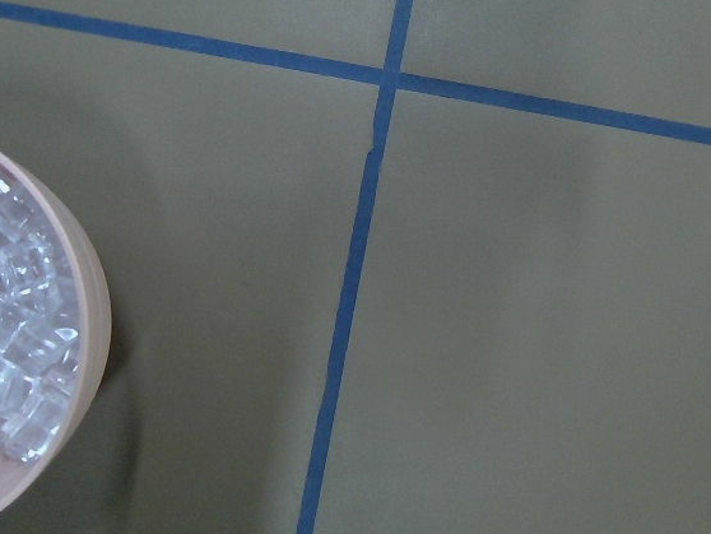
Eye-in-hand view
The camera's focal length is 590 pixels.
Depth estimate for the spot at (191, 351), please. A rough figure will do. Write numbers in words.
fourteen inches

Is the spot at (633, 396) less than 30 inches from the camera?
yes

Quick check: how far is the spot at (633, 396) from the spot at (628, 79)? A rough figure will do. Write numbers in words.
eight inches

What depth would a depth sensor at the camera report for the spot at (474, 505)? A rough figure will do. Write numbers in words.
fourteen inches

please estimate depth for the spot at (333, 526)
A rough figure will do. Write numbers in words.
fourteen inches

